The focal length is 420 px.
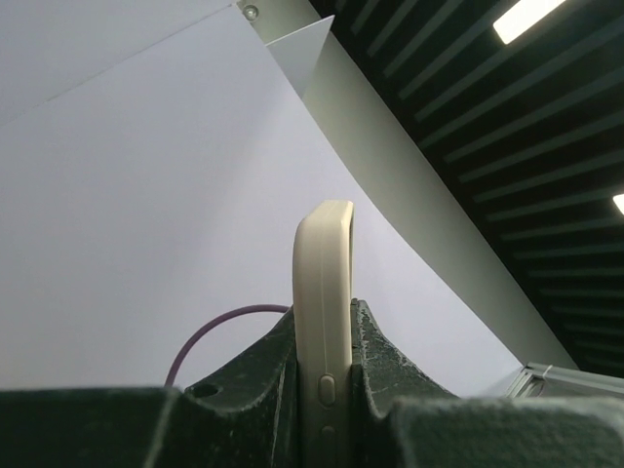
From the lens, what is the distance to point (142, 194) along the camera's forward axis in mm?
806

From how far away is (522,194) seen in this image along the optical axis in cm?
224.4

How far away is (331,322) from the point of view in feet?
0.31

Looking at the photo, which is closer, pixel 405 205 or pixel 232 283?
pixel 232 283

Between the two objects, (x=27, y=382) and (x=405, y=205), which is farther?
(x=405, y=205)

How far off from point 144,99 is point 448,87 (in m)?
1.79

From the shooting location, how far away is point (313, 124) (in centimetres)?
93.2

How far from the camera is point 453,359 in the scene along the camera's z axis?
885mm

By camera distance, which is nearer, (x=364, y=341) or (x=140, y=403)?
(x=140, y=403)

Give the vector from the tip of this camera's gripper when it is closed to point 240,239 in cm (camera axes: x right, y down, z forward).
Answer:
(-14.5, -1.5, 68.9)

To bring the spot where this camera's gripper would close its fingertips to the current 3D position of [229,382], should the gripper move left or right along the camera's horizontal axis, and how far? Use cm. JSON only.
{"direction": "left", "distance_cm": 2.2}

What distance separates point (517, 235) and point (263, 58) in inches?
81.64

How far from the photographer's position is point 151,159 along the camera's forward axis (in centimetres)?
82.3

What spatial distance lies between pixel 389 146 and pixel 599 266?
4.474 ft

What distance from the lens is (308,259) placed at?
0.09 metres

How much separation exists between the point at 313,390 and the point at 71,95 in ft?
2.90

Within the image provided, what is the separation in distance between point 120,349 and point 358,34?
7.378 feet

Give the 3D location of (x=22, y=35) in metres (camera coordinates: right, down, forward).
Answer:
(-0.418, -0.289, 0.653)

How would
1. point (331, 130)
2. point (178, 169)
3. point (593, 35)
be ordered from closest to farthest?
point (178, 169) < point (593, 35) < point (331, 130)

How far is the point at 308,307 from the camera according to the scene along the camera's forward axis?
0.10 metres

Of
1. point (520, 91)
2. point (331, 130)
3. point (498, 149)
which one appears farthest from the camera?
point (331, 130)

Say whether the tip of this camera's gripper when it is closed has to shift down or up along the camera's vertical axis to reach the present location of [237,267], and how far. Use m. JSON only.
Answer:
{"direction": "down", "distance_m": 0.039}

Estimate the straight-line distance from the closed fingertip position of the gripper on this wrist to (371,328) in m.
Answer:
0.04

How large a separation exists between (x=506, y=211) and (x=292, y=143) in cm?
191.2

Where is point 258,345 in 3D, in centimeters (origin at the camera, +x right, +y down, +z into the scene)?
(-1.2, 2.6, 10.0)

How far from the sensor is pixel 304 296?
3.72 inches

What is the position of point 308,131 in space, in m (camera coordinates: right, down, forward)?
(-0.006, -0.225, 0.926)
